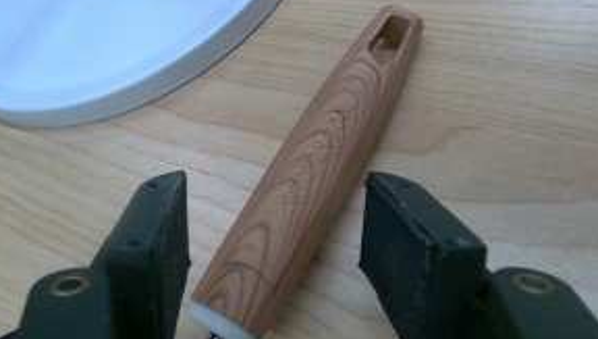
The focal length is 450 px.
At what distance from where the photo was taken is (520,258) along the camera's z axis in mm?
127

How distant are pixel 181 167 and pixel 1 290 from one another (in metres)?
0.08

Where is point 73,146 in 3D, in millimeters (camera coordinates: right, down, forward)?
(-94, -10, 179)

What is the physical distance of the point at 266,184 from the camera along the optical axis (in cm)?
12.6

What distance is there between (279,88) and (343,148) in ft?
0.17

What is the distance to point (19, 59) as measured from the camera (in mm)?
198

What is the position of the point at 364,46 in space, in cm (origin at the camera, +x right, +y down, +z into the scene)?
(2.0, -3.9, 15.0)

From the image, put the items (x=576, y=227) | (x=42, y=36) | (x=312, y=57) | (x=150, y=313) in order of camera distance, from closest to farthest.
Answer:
1. (x=150, y=313)
2. (x=576, y=227)
3. (x=312, y=57)
4. (x=42, y=36)

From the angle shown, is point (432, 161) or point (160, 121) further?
point (160, 121)

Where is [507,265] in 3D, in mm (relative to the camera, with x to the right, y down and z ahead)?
(56, 26, 127)

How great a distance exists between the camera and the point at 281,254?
0.12 m

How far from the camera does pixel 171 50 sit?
0.575 ft

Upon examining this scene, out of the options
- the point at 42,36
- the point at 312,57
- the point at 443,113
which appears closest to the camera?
the point at 443,113

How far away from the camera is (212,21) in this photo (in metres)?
0.18

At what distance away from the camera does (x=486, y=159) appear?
0.14 metres

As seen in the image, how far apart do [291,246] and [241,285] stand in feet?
0.05

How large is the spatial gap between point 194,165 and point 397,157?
0.07 m

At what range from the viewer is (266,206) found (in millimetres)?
120

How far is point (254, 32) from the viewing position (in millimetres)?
187

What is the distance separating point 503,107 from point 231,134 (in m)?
0.09

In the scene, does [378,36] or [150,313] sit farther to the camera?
[378,36]

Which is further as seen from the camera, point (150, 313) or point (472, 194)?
point (472, 194)

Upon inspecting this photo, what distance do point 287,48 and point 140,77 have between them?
5.9 cm
